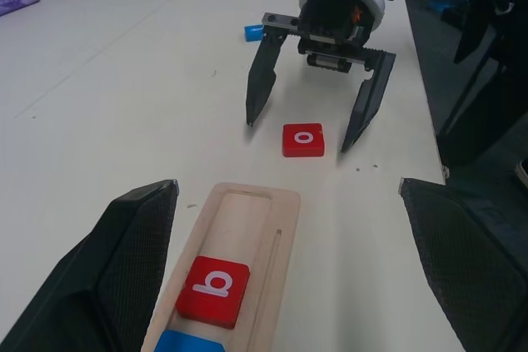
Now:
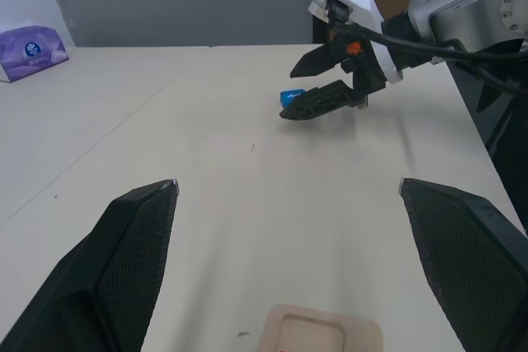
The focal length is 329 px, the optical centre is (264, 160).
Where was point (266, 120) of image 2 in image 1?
[230, 51]
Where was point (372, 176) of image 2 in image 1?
[317, 94]
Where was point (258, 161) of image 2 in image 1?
[219, 84]
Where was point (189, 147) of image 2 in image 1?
[157, 75]
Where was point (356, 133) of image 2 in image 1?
hidden
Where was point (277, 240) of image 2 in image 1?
[228, 142]
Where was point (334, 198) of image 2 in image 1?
[281, 111]
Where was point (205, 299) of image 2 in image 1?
hidden
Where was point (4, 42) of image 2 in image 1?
out of view
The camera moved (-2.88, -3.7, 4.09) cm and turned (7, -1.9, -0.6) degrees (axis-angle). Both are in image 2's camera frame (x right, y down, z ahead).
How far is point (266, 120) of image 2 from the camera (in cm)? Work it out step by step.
Match in image 1: (230, 51)
Lens distortion: small
Corrected for the turn = (230, 51) rotated by (-7, 1.9, 0.6) degrees = (243, 94)
Parallax in y = 94 - 120 = -26 px
Pixels from centre = 94 - 160 = -66 px
Depth = (focal length * move down - pixels from centre * move ahead) / parallax = (329 * (-3.7) - (-66) * 4.09) / (-26) = (-1217.3 - (-269.94)) / (-26) = -947.36 / (-26) = 36.4 cm
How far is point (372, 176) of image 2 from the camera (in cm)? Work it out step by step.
Match in image 1: (317, 94)
Lens distortion: small
Corrected for the turn = (317, 94) rotated by (-7, 1.9, 0.6) degrees = (328, 135)
Parallax in x = 328 - 372 = -44 px
Pixels from centre = 328 - 264 = 64 px
Depth = (focal length * move right - pixels from centre * move ahead) / parallax = (329 * (-2.88) - 64 * 4.09) / (-44) = (-947.52 - 261.76) / (-44) = -1209.28 / (-44) = 27.5 cm
